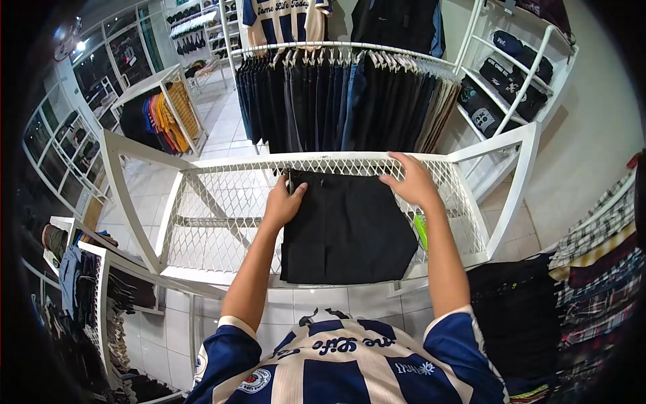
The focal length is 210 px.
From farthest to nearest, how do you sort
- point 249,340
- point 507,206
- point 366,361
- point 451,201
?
point 451,201 → point 507,206 → point 249,340 → point 366,361

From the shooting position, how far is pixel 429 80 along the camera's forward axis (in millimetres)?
1061

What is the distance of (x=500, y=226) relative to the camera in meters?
0.418

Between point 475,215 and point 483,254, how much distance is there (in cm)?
12.8

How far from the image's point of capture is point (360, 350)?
0.934 feet

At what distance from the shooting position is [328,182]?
0.515 meters

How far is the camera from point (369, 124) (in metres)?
1.341

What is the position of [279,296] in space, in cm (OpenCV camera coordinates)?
(-40.1, 68.8, 134.8)

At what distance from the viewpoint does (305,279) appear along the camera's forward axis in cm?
39.4

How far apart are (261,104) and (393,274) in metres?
1.168

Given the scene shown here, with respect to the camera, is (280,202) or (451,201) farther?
(451,201)

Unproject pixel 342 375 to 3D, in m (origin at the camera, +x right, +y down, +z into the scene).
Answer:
(0.011, 0.255, 0.222)

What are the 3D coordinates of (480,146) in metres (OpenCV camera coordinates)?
(0.423, -0.158, 0.480)

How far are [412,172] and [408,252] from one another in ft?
0.591

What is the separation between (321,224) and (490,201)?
7.185ft

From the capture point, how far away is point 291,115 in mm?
1270

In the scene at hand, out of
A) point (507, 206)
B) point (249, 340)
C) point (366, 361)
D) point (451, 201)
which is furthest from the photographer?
point (451, 201)

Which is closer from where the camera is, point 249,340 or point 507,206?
point 249,340

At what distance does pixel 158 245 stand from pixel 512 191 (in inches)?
37.67

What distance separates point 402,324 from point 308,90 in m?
1.730

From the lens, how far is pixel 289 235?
43.1 centimetres

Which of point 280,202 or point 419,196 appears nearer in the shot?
point 419,196

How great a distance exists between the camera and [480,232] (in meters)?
0.507
